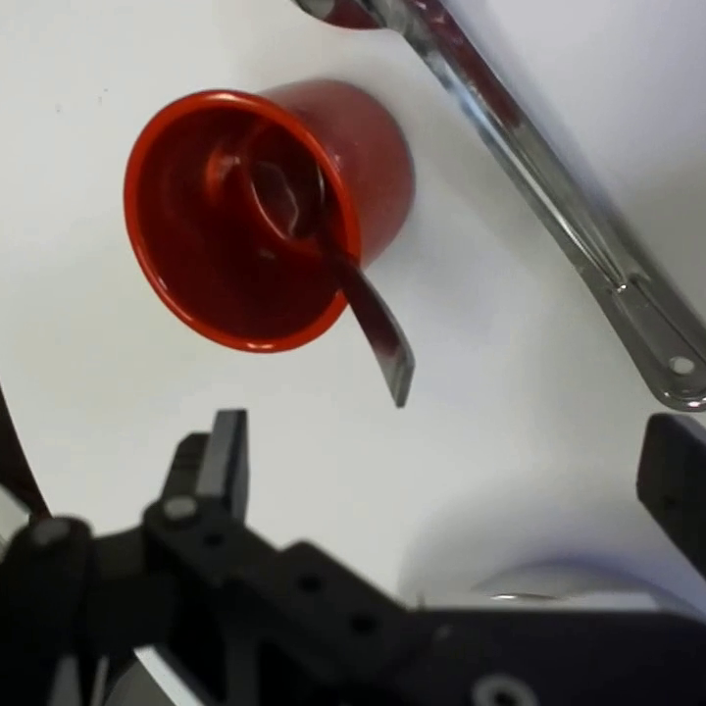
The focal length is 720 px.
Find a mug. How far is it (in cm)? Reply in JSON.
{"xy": [378, 167], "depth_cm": 26.0}
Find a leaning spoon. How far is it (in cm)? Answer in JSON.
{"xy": [379, 328], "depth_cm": 20.1}
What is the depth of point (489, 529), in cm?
35.5
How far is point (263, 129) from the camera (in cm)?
29.0
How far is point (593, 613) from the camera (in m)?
0.097
